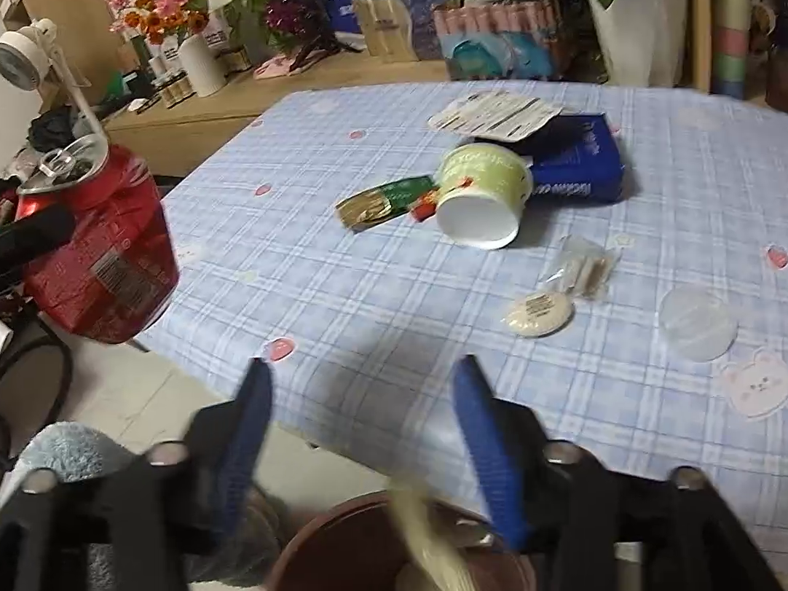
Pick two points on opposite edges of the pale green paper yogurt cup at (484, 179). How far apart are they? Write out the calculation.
True size ≈ 9.2 cm
Endpoints: (463, 243), (496, 145)
Size in pixels = √((496 - 463)² + (243 - 145)²) = 103 px
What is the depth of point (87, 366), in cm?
121.3
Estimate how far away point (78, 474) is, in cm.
31.9
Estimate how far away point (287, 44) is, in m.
1.134
